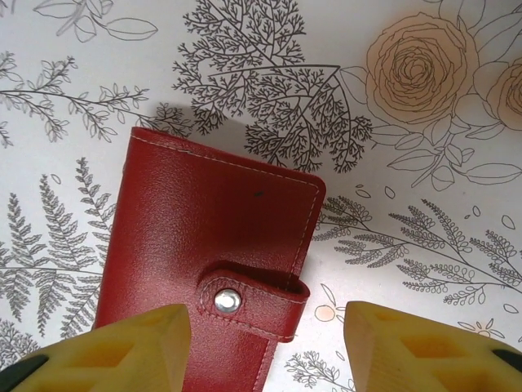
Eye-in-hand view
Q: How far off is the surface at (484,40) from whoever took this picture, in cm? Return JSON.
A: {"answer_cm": 11.4}
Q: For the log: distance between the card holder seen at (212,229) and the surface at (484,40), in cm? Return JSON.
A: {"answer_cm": 11.9}
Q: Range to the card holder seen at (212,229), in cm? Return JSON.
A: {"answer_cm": 11.4}
